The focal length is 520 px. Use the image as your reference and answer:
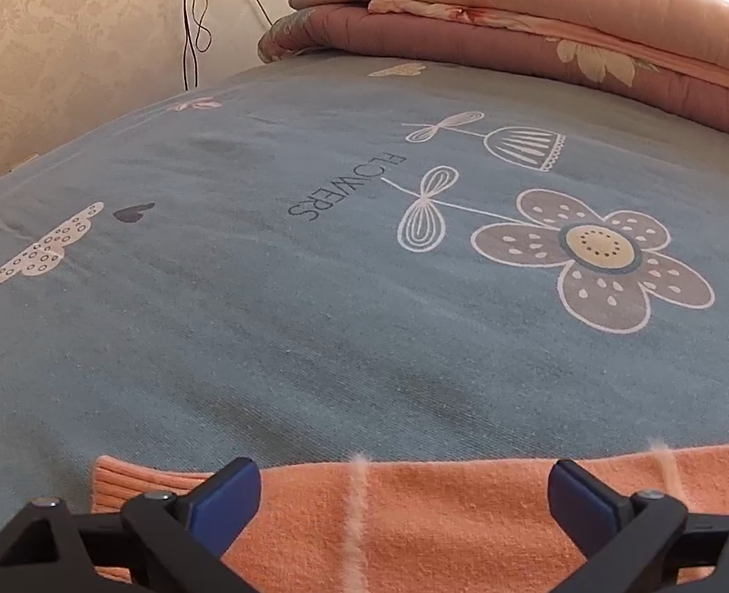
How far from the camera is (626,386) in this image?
24.1 cm

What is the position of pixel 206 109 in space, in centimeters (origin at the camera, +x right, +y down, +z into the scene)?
(-23.3, -27.7, 70.1)

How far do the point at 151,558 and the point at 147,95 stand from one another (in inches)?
59.56

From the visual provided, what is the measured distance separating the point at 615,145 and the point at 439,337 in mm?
381

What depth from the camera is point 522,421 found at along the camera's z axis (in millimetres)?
231

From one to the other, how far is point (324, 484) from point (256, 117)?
1.781 feet

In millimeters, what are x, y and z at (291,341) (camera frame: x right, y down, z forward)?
(-41, 25, 285)

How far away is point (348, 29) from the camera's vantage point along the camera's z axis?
0.909 m

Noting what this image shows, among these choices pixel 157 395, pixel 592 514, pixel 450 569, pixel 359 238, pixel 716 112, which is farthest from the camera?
pixel 716 112

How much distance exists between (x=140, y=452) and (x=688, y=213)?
451 millimetres

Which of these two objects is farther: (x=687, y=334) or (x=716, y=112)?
(x=716, y=112)

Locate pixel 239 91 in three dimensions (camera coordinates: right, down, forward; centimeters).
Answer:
(-20.3, -33.0, 76.6)

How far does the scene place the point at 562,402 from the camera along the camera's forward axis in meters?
0.237

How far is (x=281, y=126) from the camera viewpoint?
0.584 m

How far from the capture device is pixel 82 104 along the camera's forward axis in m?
1.161

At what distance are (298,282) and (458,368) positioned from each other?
0.122m

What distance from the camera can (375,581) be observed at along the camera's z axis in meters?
0.169

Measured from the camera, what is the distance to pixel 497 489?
7.62 inches

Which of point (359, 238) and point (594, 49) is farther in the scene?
point (594, 49)

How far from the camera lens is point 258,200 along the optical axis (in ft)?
1.396

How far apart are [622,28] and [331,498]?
780mm

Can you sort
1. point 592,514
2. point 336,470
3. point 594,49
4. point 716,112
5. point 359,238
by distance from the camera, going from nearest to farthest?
point 592,514
point 336,470
point 359,238
point 716,112
point 594,49

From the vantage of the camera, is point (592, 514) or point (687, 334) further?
point (687, 334)
